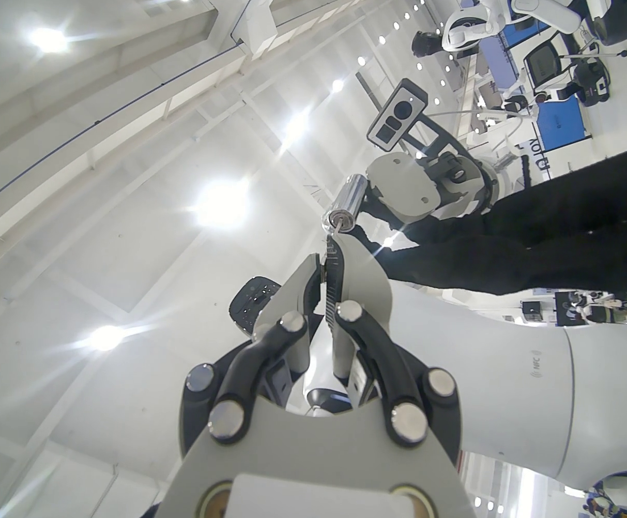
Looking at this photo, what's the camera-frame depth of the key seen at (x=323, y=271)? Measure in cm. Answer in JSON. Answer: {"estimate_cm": 12.5}
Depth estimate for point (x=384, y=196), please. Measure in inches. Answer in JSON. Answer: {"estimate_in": 6.6}
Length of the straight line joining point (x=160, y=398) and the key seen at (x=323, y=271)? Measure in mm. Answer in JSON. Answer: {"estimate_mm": 3637}
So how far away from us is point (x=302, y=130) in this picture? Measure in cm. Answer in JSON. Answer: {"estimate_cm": 385.3}
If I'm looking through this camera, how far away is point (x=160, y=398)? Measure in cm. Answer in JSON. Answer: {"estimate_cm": 280.0}
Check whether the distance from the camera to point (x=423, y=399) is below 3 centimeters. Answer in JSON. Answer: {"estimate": false}
